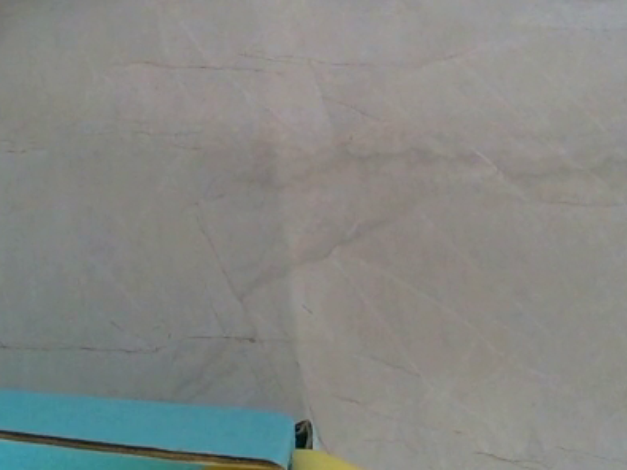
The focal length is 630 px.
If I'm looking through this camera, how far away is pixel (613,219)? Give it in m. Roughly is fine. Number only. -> 0.24
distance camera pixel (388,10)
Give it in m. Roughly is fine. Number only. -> 0.27
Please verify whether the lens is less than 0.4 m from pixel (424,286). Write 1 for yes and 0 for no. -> 1
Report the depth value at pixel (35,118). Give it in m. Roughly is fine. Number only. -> 0.26
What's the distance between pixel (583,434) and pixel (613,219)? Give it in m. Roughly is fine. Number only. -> 0.08
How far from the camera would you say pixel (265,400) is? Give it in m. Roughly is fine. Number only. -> 0.22
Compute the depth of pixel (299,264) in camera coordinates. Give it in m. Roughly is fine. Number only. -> 0.24
